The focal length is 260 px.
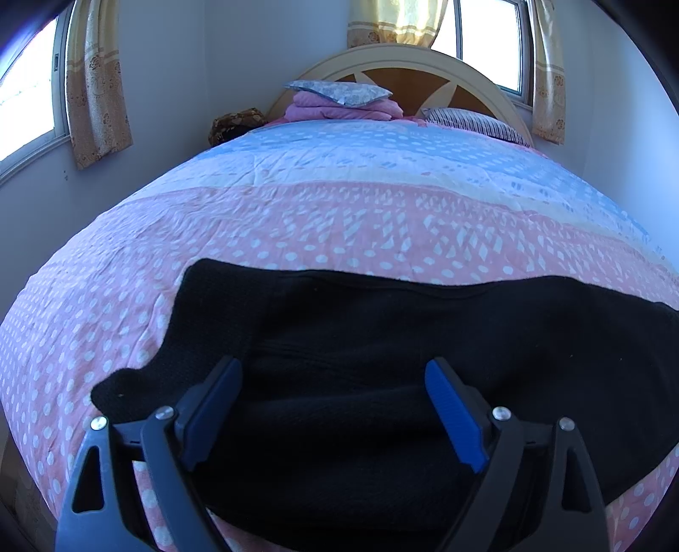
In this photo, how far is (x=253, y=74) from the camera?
1.223m

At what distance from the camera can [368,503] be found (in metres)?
0.068

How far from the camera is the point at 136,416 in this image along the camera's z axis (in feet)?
0.255

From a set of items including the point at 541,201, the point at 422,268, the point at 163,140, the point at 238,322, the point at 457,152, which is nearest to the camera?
the point at 238,322

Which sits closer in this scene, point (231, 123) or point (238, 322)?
point (238, 322)

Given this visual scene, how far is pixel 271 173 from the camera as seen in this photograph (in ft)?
1.181

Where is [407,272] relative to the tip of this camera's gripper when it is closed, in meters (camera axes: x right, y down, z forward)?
(0.053, -0.047, 0.046)

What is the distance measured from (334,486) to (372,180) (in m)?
0.323

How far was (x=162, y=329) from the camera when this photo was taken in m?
0.137

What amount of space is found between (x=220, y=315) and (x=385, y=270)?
0.370ft

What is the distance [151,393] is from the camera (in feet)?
0.290

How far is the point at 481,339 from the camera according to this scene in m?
0.108

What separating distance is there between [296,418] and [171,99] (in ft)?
5.803

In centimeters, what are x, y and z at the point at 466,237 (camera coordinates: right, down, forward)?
(12.4, -4.9, 21.4)

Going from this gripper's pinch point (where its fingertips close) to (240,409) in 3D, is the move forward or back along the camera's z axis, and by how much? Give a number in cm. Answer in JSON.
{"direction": "back", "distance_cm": 4.2}

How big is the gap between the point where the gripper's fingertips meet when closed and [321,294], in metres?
0.033

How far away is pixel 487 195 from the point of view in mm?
298

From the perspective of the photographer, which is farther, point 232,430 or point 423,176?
point 423,176

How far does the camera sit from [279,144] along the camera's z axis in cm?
57.4

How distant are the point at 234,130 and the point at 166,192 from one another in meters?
1.206

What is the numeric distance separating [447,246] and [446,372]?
0.147 metres

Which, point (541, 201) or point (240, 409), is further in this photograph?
point (541, 201)

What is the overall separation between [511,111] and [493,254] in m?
1.757

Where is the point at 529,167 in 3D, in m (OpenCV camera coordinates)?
(0.573, -0.355, 0.526)

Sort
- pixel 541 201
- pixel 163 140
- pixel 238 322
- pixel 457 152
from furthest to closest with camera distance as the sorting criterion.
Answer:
pixel 163 140, pixel 457 152, pixel 541 201, pixel 238 322

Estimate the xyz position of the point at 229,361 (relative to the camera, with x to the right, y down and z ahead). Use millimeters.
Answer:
(-38, 27, 90)

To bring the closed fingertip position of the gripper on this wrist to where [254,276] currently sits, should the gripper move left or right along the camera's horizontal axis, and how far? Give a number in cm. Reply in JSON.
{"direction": "left", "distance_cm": 4.0}
